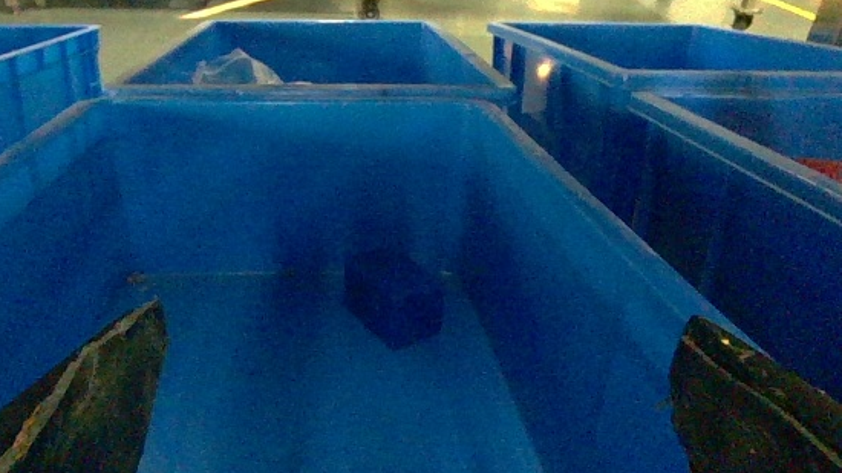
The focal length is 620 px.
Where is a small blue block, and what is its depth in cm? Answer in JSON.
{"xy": [394, 291], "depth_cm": 44.0}
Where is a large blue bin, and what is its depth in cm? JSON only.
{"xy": [322, 429], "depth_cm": 38.3}
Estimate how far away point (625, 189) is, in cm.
53.8
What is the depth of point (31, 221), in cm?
36.0
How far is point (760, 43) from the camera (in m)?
0.84
